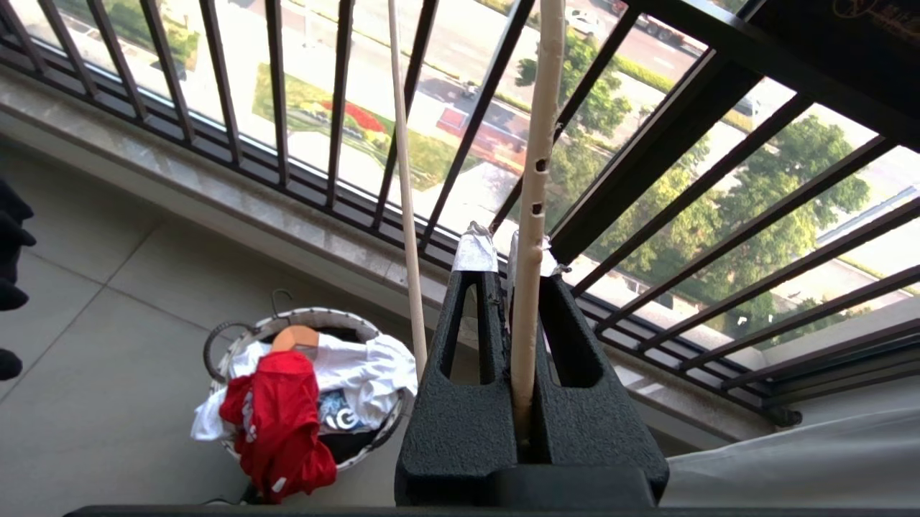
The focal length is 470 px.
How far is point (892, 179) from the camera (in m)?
0.653
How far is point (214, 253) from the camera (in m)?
1.354
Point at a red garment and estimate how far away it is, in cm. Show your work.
Position in the image: (269, 404)
Opposite edges: (237, 436), (317, 418)
Apparent size = √((317 - 237)² + (436 - 418)²) = 82 px
Physical size ≈ 16.0 cm
Depth = focal length · physical size / apparent size = 470 · 16.0 / 82 = 91.7 cm
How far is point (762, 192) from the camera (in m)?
0.751
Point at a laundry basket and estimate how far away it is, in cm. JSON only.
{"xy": [333, 322], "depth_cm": 105.8}
